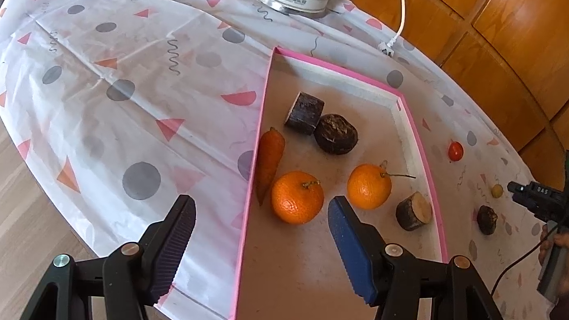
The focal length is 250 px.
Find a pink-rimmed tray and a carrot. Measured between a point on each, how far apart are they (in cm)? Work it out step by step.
Pink-rimmed tray: at (298, 315), depth ≈ 14.2 cm
Carrot: at (273, 143), depth ≈ 20.4 cm
Offset across the image ≈ 12.1 cm
Depth offset = 20.4 − 14.2 = 6.2 cm
Straight-line distance = √(offset across the image² + depth offset²) = √(12.1² + 6.2²) = 13.6 cm
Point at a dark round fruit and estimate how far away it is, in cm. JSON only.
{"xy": [336, 136], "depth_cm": 22.5}
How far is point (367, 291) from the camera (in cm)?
6.2
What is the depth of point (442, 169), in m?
0.292
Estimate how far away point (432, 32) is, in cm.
43.6
